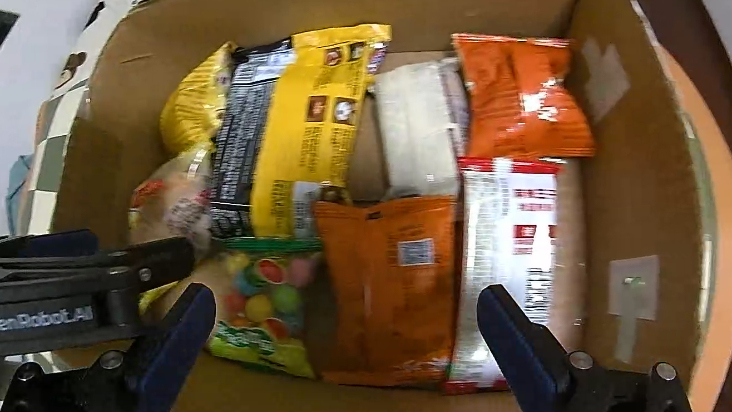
(1) Is the red-and-white pack seen at (508, 259) closer to the image's left edge than to its right edge?
Solution: No
(2) Is a small rightward camera yaw a good way to centre the red-and-white pack seen at (508, 259)?
Solution: Yes
